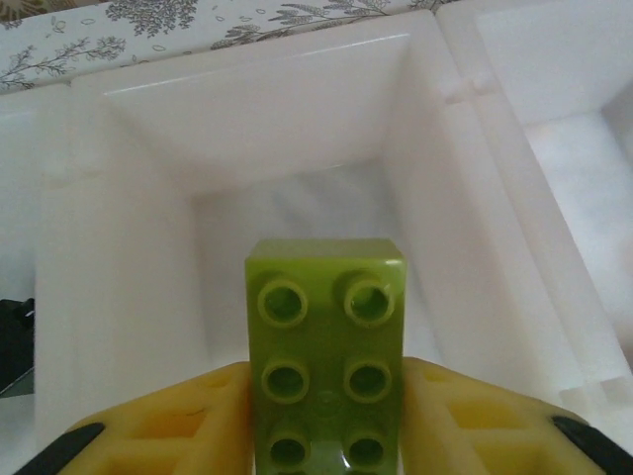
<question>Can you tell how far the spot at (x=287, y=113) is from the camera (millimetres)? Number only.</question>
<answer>147</answer>
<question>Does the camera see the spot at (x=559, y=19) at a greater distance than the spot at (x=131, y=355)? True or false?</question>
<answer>True.</answer>
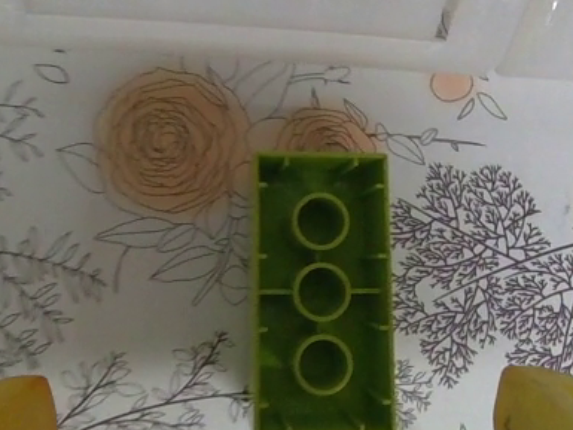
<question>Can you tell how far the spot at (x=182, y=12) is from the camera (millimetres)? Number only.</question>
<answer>120</answer>
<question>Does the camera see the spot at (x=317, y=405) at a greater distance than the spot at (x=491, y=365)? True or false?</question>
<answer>False.</answer>
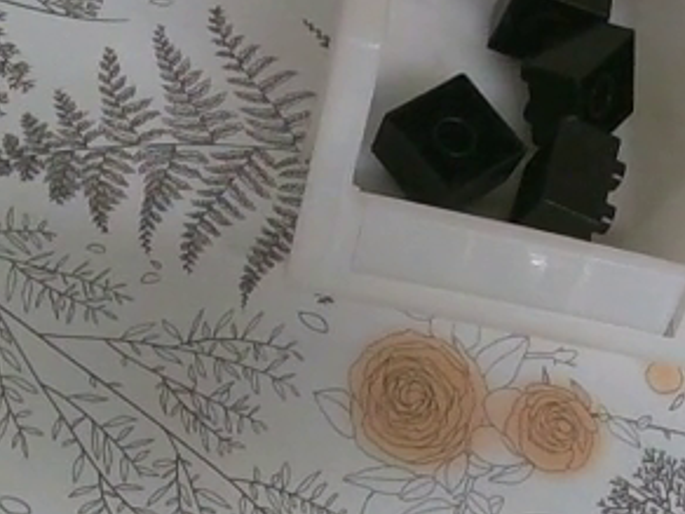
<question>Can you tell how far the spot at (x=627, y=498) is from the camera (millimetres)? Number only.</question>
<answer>256</answer>
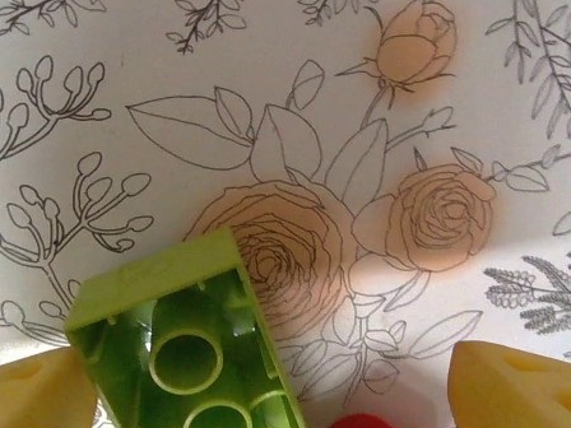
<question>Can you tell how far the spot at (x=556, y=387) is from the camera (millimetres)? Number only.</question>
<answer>75</answer>
